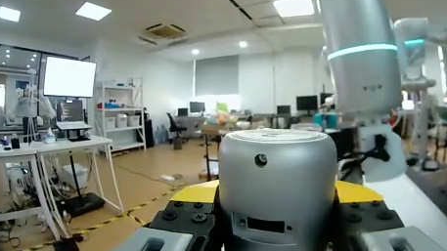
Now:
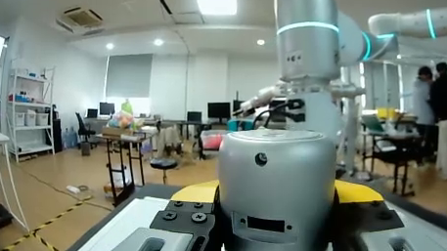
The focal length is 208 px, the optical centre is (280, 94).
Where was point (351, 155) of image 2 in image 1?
[424, 145]
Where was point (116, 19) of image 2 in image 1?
[199, 29]
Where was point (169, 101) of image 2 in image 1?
[259, 96]
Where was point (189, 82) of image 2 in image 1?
[276, 78]
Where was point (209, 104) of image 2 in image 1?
[298, 98]
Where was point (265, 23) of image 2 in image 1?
hidden
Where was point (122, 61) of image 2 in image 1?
[209, 63]
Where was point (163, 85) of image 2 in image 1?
[252, 82]
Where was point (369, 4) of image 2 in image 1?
out of view
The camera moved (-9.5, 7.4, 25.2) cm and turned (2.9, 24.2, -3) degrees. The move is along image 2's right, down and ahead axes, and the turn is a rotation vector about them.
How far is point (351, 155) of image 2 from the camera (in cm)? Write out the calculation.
Same point in image 1: (424, 145)
Lens distortion: too large to triangulate
Depth: about 208.0 cm
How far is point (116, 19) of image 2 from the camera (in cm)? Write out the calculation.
Same point in image 1: (199, 29)
Lens distortion: too large to triangulate
Depth: about 270.9 cm
